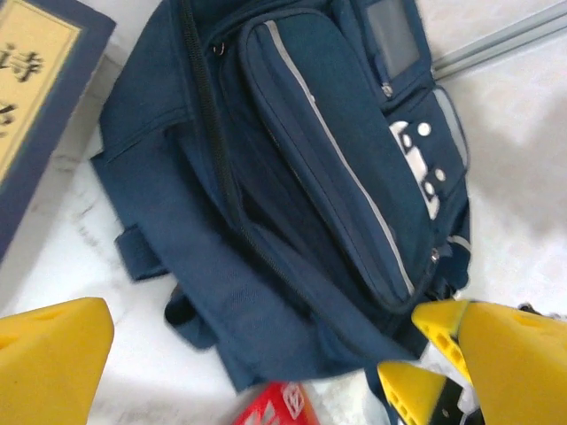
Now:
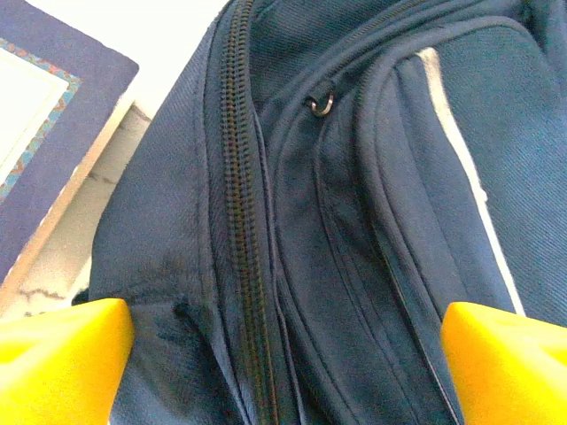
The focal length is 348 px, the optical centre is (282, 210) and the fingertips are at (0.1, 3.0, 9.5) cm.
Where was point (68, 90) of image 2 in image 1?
[81, 33]
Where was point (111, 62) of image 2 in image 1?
[101, 19]
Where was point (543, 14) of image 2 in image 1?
[335, 10]
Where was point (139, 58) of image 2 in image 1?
[115, 18]
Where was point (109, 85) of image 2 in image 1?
[102, 31]
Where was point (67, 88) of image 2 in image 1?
[79, 32]
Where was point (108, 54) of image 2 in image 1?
[99, 15]
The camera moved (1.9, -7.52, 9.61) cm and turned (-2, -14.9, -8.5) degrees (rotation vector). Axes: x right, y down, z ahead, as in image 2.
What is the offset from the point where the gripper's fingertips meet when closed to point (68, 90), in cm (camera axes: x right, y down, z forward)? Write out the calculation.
Same point in image 1: (81, 33)
Lens distortion: small
Without the rotation = (81, 33) rotated by (2, 14.9, 8.5) degrees = (211, 16)
Parallax in x = 211 - 68 = 143 px
Pixels from centre = 211 - 282 = -71 px
Depth = (focal length · move right - pixels from centre · move ahead) / parallax = (348 · 1.9 - (-71) · 9.61) / 143 = (661.2 - (-682.31)) / 143 = 1343.51 / 143 = 9.4 cm
Right of the camera = (x - centre x) · depth / focal length = (68 - 282) · 9.4 / 348 = -5.8 cm
Down from the camera = (y - centre y) · depth / focal length = (90 - 210) · 9.4 / 348 = -3.2 cm
From the fingertips = (right, down, depth) - fingertips = (-5.8, -3.2, 9.4) - (0.1, 3.0, 9.5) = (-5.9, -6.2, -0.1) cm
Between the fingers? no
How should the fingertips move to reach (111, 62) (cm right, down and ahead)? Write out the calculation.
Same point in image 1: (101, 19)
Lens distortion: small
Without the rotation = (101, 19) rotated by (2, 14.9, 8.5) degrees = (230, 3)
Parallax in x = 230 - 111 = 119 px
Pixels from centre = 230 - 282 = -52 px
Depth = (focal length · move right - pixels from centre · move ahead) / parallax = (348 · 1.9 - (-52) · 9.61) / 119 = (661.2 - (-499.72)) / 119 = 1160.92 / 119 = 9.8 cm
Right of the camera = (x - centre x) · depth / focal length = (111 - 282) · 9.8 / 348 = -4.8 cm
Down from the camera = (y - centre y) · depth / focal length = (62 - 210) · 9.8 / 348 = -4.2 cm
From the fingertips = (right, down, depth) - fingertips = (-4.8, -4.2, 9.8) - (0.1, 3.0, 9.5) = (-4.9, -7.2, 0.3) cm
Between the fingers? no
